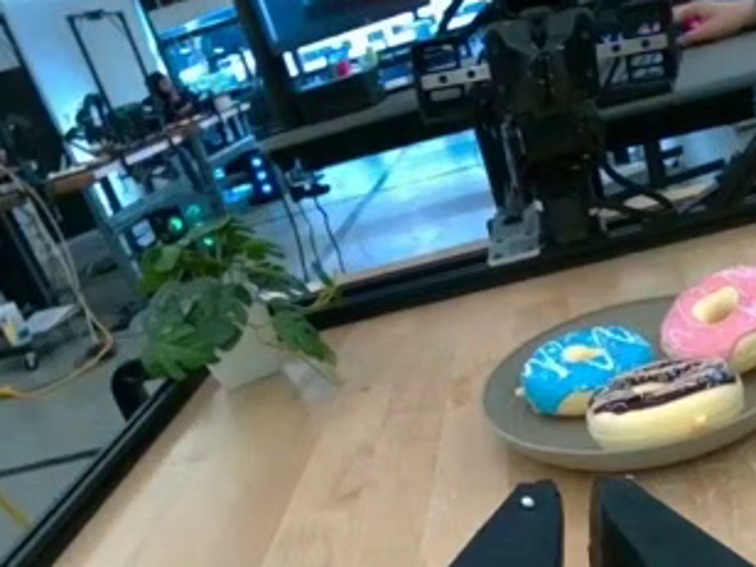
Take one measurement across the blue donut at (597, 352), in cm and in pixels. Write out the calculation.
Physical span ≈ 7.4 cm
Edges: (532, 402), (627, 330)
Span in pixels = sqrt((627 - 532)^2 + (402 - 330)^2) = 119 px
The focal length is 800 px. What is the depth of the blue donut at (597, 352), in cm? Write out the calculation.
Distance = focal length * physical span / span in pixels = 800 * 7.4 / 119 = 49.7 cm
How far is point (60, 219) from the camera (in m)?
4.06
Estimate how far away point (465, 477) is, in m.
0.47
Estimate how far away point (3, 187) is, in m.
3.96
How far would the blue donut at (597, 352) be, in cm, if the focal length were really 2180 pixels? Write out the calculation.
Distance = focal length * physical span / span in pixels = 2180 * 7.4 / 119 = 135.6 cm
